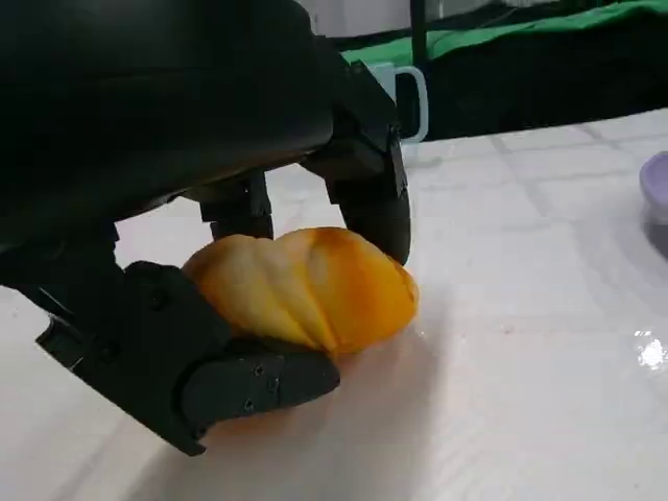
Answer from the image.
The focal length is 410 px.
Prompt: Estimate how far pixel 461,474 lies from pixel 596,138 in the physical scene. Measure in mm. Number only.
Response: 419

Prompt: Depth reading at the golden bread roll at 303,285? Measure in mm. Number only.
Response: 116

Prompt: Need to know if pixel 79,436 is further from the camera than pixel 431,254.
Response: No.

Prompt: For this image, determine the depth of pixel 520,77. Measure in mm. Number only.
Response: 597

Prompt: Tell me the distance from the viewpoint to pixel 607,281. Measure in mm. Number only.
Response: 196

